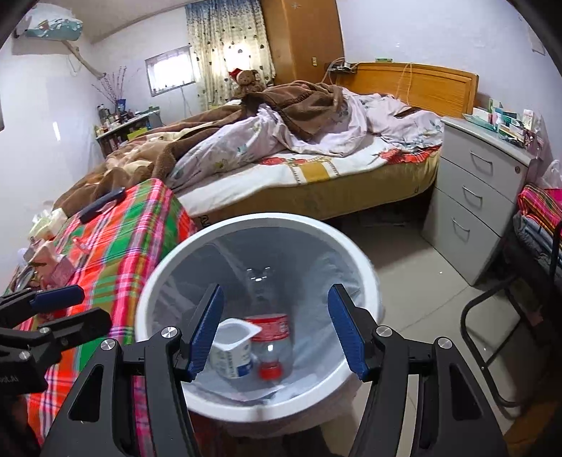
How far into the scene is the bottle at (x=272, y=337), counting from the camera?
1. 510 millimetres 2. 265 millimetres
2
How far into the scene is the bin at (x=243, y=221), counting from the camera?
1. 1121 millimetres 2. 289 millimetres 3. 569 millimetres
2
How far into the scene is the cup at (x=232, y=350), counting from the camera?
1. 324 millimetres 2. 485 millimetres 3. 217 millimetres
3
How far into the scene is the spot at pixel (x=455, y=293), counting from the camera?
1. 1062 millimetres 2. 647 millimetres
2
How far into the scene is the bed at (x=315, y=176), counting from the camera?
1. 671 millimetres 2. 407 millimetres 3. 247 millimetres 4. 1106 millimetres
1
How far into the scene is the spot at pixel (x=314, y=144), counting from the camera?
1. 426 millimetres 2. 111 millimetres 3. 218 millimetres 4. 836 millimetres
4
